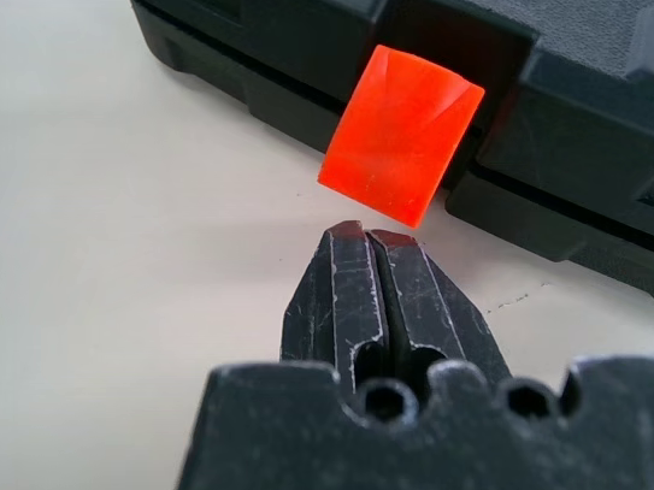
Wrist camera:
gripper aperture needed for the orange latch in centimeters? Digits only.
2.7

